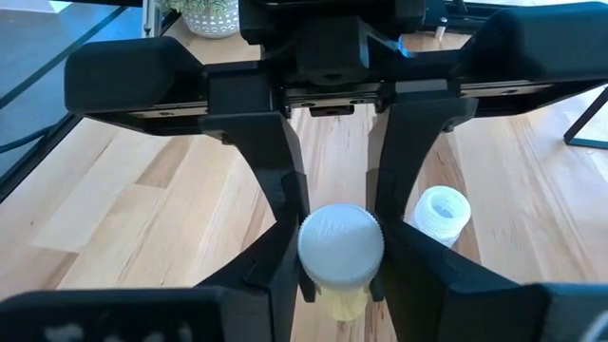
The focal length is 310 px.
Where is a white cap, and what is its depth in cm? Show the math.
Position in the image: (340, 240)
Endpoints: (340, 203), (340, 289)
Size in pixels = 289 - 203 = 86 px
Physical size ≈ 2.5 cm
Distance from the camera = focal length × physical size / size in pixels = 310 × 2.5 / 86 = 9.0 cm
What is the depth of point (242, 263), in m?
0.07
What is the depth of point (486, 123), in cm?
34.2
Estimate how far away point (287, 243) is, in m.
0.08
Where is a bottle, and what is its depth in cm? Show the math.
Position in the image: (440, 218)
Endpoints: (420, 199), (463, 226)
Size in pixels = √((463 - 420)² + (226 - 199)²) = 51 px
Physical size ≈ 3.1 cm
Distance from the camera = focal length × physical size / size in pixels = 310 × 3.1 / 51 = 18.8 cm
